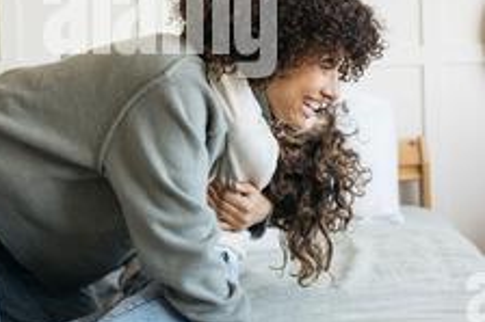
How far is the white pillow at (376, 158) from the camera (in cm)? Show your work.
Edge pixels: (366, 90), (381, 217)
Physical size: about 32.9 cm
Apparent size = sqrt((381 - 366)^2 + (217 - 90)^2) = 128 px
Focal length: about 1070 px
Distance from the camera = focal length * physical size / apparent size = 1070 * 32.9 / 128 = 275.0 cm
